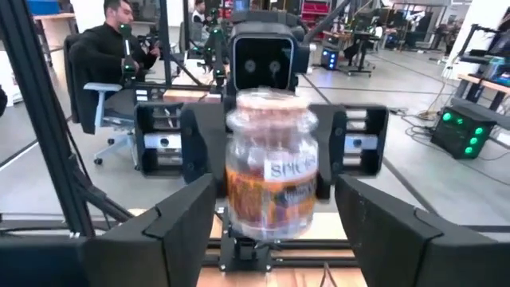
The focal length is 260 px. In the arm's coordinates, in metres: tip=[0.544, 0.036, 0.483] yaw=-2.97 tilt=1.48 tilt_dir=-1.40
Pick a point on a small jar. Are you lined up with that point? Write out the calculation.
Small jar: pixel (272, 164)
Spot straight below the gripper: (278, 185)
Gap right in the picture ≈ -0.004 m
Gap up in the picture ≈ -0.005 m (measured in the arm's xy plane; from this camera angle, the point appears above the landing spot)
Picture right, in the arm's axes = (cos(yaw), sin(yaw)) = (cos(-2.97), sin(-2.97)) = (-0.985, -0.171)
Picture up, in the arm's axes = (-sin(yaw), cos(yaw)) = (0.171, -0.985)
Move = gap right × picture right + gap up × picture up = -0.004 × (-0.985, -0.171) + (-0.005) × (0.171, -0.985) = (0.003, 0.006) m
Target = tip + move = (0.544, 0.036) + (0.003, 0.006) = (0.547, 0.042) m
Length of the move = √(0.003² + 0.006²) = 0.007 m
Lined up (within 0.02 m)? 0.007 < 0.02, so yes
